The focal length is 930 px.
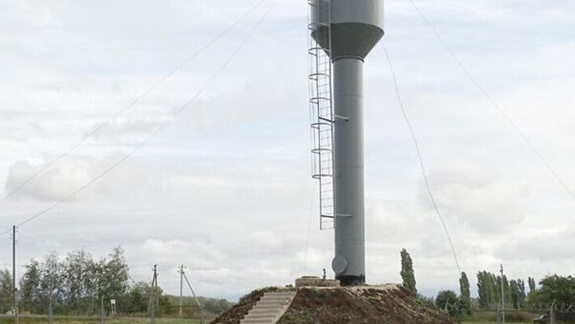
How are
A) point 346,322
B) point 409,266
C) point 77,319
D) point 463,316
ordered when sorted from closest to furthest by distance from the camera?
point 346,322, point 463,316, point 77,319, point 409,266

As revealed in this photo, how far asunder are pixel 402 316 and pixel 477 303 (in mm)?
40193

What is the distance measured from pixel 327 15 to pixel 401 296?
1127 cm

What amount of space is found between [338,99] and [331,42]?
88.8 inches

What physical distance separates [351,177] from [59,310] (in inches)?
1894

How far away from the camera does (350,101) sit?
35.3 meters

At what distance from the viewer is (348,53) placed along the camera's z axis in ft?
118

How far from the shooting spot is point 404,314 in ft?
110

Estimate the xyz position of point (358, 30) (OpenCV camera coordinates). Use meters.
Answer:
(2.71, -5.02, 35.36)

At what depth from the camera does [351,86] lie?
35.5 metres

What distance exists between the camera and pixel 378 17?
118 ft

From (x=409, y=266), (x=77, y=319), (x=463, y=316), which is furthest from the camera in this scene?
(x=409, y=266)

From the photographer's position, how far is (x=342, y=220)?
116ft

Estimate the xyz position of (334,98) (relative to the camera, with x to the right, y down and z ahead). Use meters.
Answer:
(1.82, -2.44, 35.49)

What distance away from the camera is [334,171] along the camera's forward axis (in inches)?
1389

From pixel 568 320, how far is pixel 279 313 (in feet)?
76.6

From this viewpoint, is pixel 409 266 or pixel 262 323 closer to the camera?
pixel 262 323

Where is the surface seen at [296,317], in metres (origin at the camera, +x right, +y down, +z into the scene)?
(0.31, 5.29, 31.71)

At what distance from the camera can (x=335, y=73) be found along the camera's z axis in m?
35.8

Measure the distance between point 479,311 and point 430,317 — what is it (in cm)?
1300

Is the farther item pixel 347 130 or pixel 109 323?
pixel 109 323

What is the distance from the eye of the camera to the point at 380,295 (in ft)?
113

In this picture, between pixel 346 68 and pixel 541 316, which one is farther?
pixel 541 316
